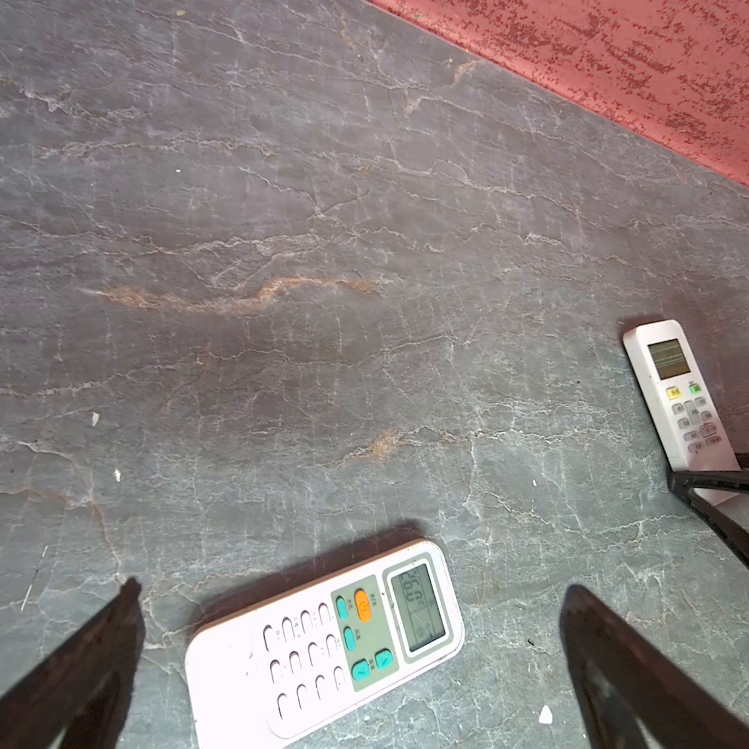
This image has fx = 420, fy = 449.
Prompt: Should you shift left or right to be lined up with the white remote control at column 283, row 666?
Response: Going by the photo, left.

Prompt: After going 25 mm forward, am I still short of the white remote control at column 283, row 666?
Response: Yes.

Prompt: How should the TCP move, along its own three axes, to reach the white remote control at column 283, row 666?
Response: Go 30 mm left, 114 mm down and 56 mm forward.

